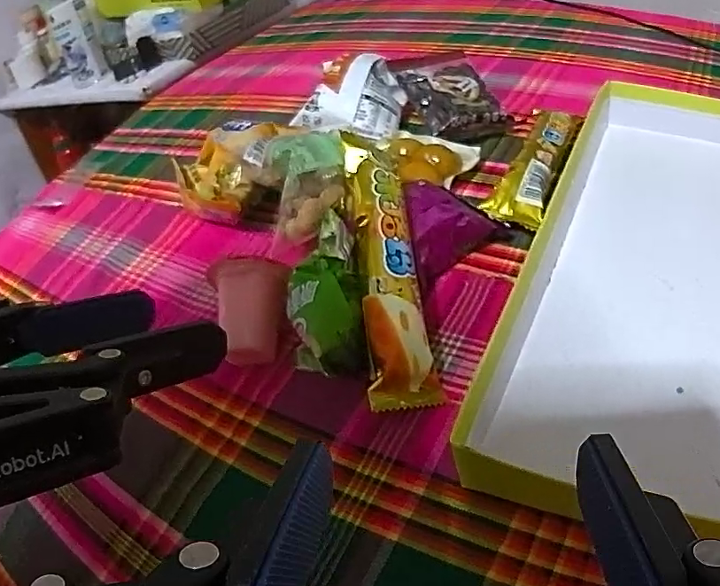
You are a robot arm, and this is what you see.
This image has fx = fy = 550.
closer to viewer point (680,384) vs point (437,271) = Point (680,384).
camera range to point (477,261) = 27 cm.
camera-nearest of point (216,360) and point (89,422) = Point (89,422).
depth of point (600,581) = 15 cm.
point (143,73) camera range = 71 cm.
